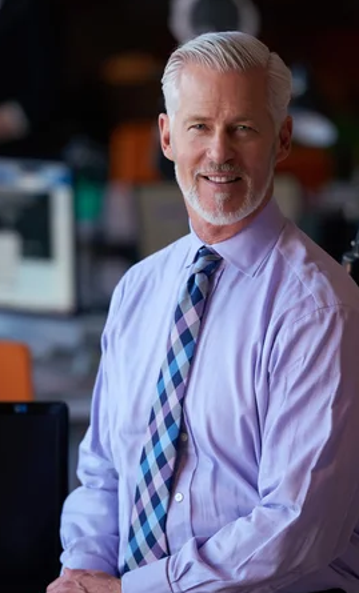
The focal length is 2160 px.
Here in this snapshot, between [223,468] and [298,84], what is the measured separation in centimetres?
615

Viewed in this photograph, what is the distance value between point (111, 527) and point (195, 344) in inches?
14.0

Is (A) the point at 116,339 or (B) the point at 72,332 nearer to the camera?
(A) the point at 116,339

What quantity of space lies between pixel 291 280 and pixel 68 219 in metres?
2.95

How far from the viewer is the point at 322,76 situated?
46.2 ft

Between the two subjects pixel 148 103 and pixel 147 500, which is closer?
pixel 147 500

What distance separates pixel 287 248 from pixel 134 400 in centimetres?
32

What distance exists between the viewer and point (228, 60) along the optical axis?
280cm

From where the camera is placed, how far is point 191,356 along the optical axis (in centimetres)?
292

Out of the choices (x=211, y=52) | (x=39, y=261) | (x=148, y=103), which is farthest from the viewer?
(x=148, y=103)

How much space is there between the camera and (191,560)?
109 inches

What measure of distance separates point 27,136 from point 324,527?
16.2ft

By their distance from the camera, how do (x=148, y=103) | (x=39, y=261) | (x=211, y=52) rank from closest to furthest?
(x=211, y=52) → (x=39, y=261) → (x=148, y=103)

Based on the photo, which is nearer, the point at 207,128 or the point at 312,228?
the point at 207,128

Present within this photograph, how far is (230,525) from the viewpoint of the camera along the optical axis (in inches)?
109

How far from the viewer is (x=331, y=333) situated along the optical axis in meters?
2.73

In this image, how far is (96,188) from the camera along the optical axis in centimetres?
798

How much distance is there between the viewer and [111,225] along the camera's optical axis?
776cm

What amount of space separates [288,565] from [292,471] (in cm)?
12

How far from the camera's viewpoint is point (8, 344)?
427 centimetres

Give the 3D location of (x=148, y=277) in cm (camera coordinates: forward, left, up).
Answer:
(321, 5, 3)

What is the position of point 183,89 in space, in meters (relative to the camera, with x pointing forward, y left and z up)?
(2.86, -0.01, 0.27)

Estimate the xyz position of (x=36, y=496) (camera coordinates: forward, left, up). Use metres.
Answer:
(3.19, 0.21, -0.30)
